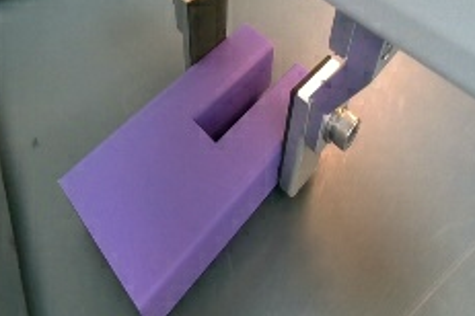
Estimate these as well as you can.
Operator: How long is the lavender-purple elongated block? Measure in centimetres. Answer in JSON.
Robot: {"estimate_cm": 10.0}
